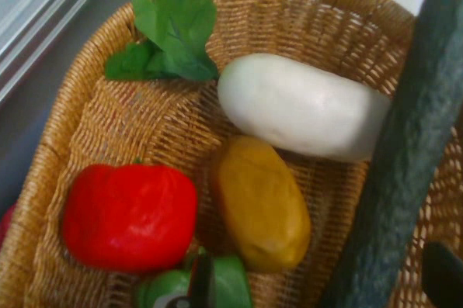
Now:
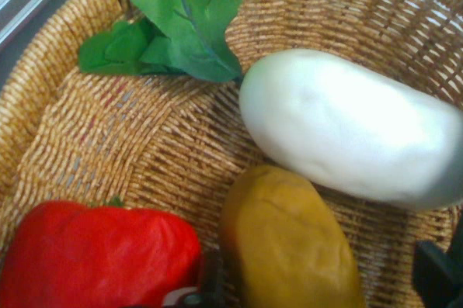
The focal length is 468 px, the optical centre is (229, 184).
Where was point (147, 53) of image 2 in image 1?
[150, 63]
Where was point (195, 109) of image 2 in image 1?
[187, 102]
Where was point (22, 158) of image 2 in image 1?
[71, 138]
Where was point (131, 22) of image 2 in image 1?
[138, 42]
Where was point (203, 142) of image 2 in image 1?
[194, 125]
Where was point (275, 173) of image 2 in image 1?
[245, 138]
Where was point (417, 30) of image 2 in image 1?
[344, 35]
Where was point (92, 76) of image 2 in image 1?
[113, 82]
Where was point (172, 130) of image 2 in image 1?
[171, 118]
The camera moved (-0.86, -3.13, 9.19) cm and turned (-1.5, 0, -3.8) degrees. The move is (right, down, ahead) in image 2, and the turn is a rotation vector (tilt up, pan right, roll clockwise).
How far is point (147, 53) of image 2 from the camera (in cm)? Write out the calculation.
Match in image 1: (150, 63)
Lens distortion: small
Corrected for the turn = (150, 63) rotated by (1.5, 0, 3.8) degrees = (158, 45)
Disparity in x = 158 − 147 = 11 px
Pixels from centre = 158 − 229 = -71 px
Depth = (focal length × move right − pixels from centre × move ahead) / disparity = (468 × (-0.86) − (-71) × 9.19) / 11 = (-402.48 − (-652.49)) / 11 = 250.01 / 11 = 22.7 cm
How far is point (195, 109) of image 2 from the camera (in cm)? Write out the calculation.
Match in image 1: (187, 102)
Lens distortion: small
Corrected for the turn = (187, 102) rotated by (1.5, 0, 3.8) degrees = (193, 87)
Disparity in y = 87 − 109 = -22 px
Pixels from centre = 87 − 184 = -97 px
Depth = (focal length × move down − pixels from centre × move ahead) / disparity = (468 × (-3.13) − (-97) × 9.19) / (-22) = (-1464.84 − (-891.43)) / (-22) = -573.41 / (-22) = 26.1 cm
